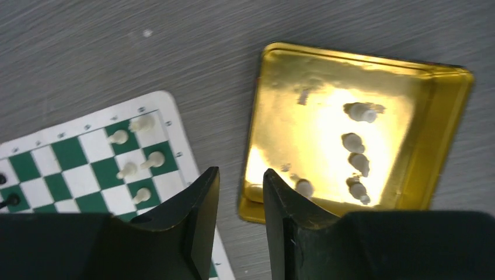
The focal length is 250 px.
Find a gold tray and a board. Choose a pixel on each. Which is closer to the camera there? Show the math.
Gold tray: at (315, 80), depth ≈ 25.7 cm
Board: at (62, 163), depth ≈ 31.5 cm
Depths: 25.7 < 31.5
Closer: gold tray
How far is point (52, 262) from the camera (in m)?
0.030
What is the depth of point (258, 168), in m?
0.284
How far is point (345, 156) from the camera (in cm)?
27.0
